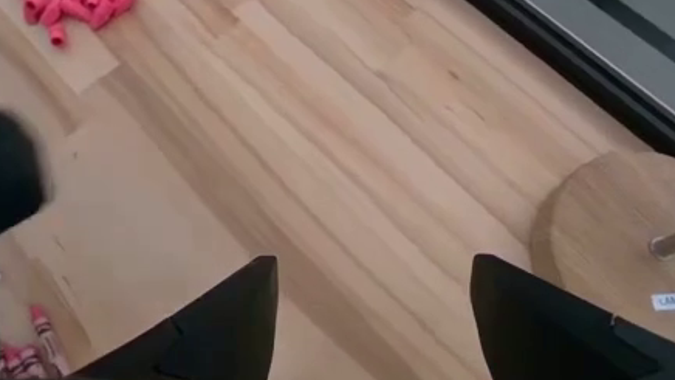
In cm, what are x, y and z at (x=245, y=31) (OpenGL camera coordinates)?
(-7.6, 13.0, -41.0)

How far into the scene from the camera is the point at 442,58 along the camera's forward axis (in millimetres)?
407

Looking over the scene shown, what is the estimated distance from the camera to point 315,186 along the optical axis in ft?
1.19

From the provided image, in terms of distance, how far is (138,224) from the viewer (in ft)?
1.14

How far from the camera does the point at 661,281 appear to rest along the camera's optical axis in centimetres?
31.2

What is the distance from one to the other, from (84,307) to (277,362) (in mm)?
132

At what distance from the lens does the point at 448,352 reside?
12.73 inches

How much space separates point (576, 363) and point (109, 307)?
1.047ft

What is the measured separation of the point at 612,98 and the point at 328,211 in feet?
0.77

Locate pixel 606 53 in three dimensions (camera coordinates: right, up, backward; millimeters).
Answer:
(209, 106, -389)

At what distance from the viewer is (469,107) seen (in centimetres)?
39.1

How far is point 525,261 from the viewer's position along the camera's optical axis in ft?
1.14

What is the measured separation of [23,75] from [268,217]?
22.9 cm

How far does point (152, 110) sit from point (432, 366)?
0.895ft

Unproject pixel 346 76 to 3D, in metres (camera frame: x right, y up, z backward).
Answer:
(0.007, 0.090, -0.397)

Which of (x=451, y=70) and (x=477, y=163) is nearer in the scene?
(x=477, y=163)

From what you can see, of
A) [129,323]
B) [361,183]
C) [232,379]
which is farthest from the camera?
[361,183]

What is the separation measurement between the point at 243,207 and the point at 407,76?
16.6cm

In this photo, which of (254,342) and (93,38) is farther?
(93,38)

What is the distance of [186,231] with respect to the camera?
34.6cm

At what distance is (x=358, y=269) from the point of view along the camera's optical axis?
0.34m

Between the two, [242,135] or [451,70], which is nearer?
[242,135]

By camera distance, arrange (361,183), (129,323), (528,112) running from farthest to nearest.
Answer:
(528,112)
(361,183)
(129,323)
